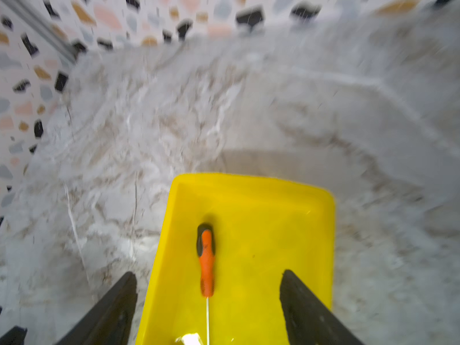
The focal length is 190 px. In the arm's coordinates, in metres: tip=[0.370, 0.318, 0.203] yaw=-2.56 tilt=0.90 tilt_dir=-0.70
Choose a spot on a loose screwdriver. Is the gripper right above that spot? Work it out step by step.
Loose screwdriver: at (206, 262)
Spot straight below the gripper: (253, 264)
Offset right in the picture ≈ -0.056 m
Offset up in the picture ≈ 0.002 m
Picture right, in the arm's axes = (cos(yaw), sin(yaw)) = (cos(-2.56), sin(-2.56)) = (-0.836, -0.549)
Picture up, in the arm's axes = (-sin(yaw), cos(yaw)) = (0.549, -0.836)
Move = offset right * picture right + offset up * picture up = -0.056 * (-0.836, -0.549) + 0.002 * (0.549, -0.836) = (0.048, 0.029) m
New position = tip + move = (0.370, 0.318) + (0.048, 0.029) = (0.418, 0.347) m
Length of the move = sqrt(0.048^2 + 0.029^2) = 0.056 m
Lined up (within 0.02 m)? 0.056 >= 0.02, so no
